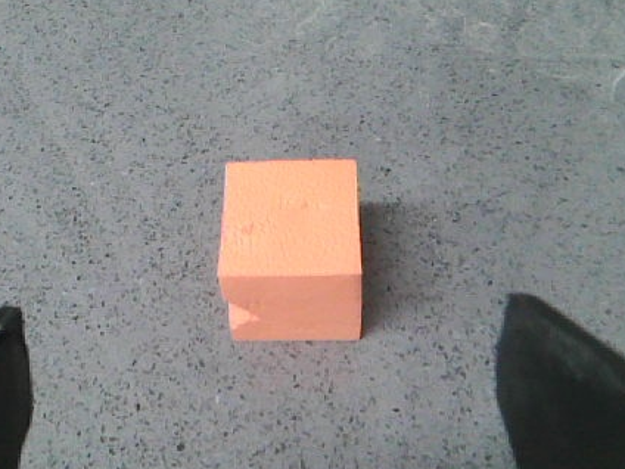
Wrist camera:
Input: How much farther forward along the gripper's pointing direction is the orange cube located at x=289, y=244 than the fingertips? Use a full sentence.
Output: Measured along the approach axis, the fingertips are short of the orange cube located at x=289, y=244 by 16.9 centimetres.
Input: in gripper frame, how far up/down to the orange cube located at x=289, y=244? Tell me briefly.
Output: The gripper should go 6.7 centimetres down.
